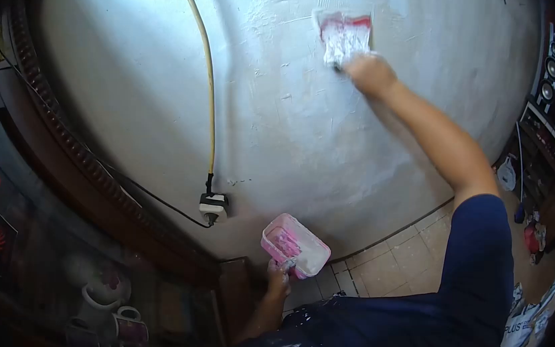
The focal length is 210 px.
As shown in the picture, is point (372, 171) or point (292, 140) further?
point (372, 171)

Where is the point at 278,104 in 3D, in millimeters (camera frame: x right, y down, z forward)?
(3, -139, 399)

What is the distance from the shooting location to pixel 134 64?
0.257 metres

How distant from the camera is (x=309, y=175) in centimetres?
57.8

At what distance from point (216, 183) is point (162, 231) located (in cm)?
20.6

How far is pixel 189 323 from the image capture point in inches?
19.16

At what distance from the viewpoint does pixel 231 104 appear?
37.5cm

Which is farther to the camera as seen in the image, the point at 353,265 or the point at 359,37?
the point at 353,265

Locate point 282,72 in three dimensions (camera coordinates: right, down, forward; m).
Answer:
(0.010, -0.187, 0.351)

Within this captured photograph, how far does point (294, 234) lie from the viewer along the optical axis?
626 millimetres

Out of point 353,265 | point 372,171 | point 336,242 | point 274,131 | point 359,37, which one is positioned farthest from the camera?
point 353,265

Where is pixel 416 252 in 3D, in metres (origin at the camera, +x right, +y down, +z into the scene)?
(1.111, 0.644, 1.291)

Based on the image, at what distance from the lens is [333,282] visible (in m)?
1.298

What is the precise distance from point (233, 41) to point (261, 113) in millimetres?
156

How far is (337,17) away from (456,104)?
0.615 metres

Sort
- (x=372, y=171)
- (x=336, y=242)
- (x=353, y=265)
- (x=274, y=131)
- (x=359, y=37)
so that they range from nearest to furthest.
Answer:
(x=359, y=37), (x=274, y=131), (x=372, y=171), (x=336, y=242), (x=353, y=265)

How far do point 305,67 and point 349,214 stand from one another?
690 millimetres

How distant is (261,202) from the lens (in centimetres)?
61.8

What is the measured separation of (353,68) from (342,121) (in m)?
0.195

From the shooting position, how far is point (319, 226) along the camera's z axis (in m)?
0.842

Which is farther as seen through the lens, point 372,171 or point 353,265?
point 353,265

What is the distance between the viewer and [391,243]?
1.376 meters

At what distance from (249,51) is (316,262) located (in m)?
0.561
